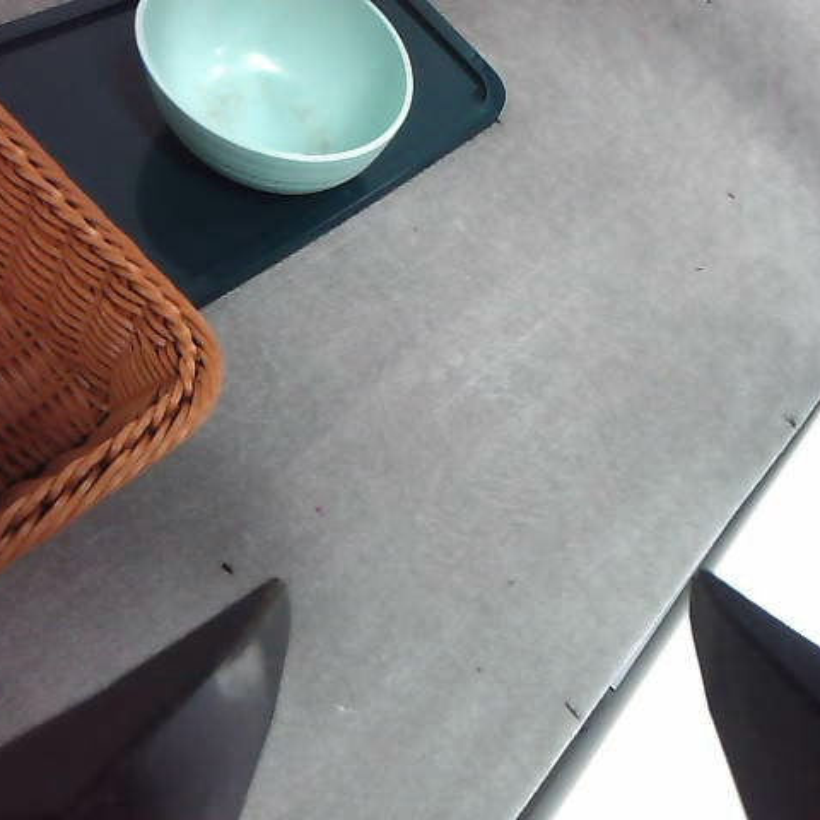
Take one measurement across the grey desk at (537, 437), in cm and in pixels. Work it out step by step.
Real size ≈ 25.0 cm
Opposite edges: (302, 250), (693, 562)
Size in pixels = √((693 − 302)² + (562 − 250)²) = 500 px
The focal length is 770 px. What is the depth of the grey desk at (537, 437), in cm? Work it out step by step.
Distance = focal length × real size ÷ size in pixels = 770 × 25.0 ÷ 500 = 38.5 cm
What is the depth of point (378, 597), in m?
0.329
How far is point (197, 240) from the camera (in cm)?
36.0
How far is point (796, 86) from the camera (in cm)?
59.5
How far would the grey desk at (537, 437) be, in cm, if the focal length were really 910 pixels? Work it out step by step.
Distance = focal length × real size ÷ size in pixels = 910 × 25.0 ÷ 500 = 45.5 cm
